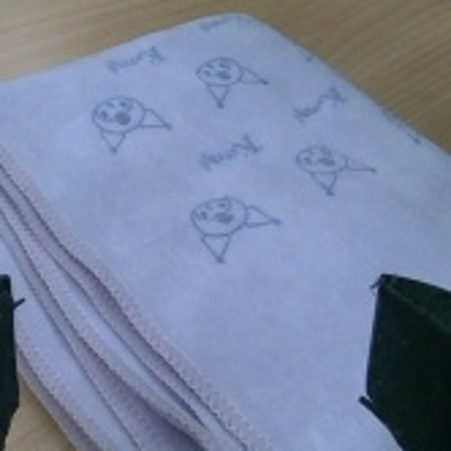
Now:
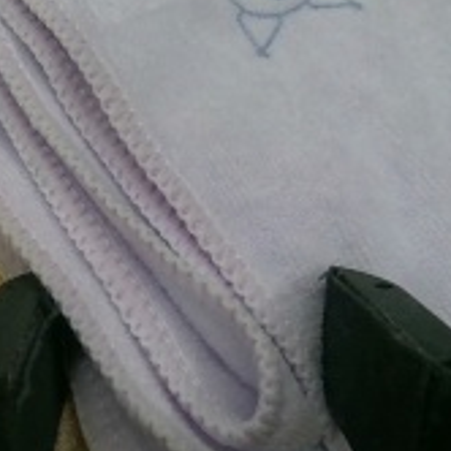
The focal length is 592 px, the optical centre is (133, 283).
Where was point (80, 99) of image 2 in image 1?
[110, 307]
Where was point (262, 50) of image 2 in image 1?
[219, 258]
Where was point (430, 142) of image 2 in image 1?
[334, 306]
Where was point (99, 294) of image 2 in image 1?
[138, 429]
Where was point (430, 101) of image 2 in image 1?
[332, 279]
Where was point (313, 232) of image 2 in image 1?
[265, 375]
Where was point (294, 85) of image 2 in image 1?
[244, 281]
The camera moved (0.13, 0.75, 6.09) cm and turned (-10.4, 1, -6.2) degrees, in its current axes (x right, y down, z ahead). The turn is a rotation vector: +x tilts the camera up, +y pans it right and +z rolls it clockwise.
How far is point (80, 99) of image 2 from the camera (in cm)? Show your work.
In image 1: (110, 307)
Lens distortion: small
With the camera's turn undone = (110, 307) rotated by (10.4, -1, 6.2) degrees = (103, 196)
Shift in y = 196 − 99 = 97 px
Pixels from centre = 196 − 283 = -87 px
Depth = (focal length × move down − pixels from centre × move ahead) / shift = (592 × 0.75 − (-87) × 6.09) / 97 = (444 − (-529.83)) / 97 = 973.83 / 97 = 10.0 cm
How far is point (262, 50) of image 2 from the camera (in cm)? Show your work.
In image 1: (219, 258)
Lens distortion: small
With the camera's turn undone = (219, 258) rotated by (10.4, -1, 6.2) degrees = (218, 158)
Shift in y = 158 − 50 = 108 px
Pixels from centre = 158 − 283 = -125 px
Depth = (focal length × move down − pixels from centre × move ahead) / shift = (592 × 0.75 − (-125) × 6.09) / 108 = (444 − (-761.25)) / 108 = 1205.25 / 108 = 11.2 cm
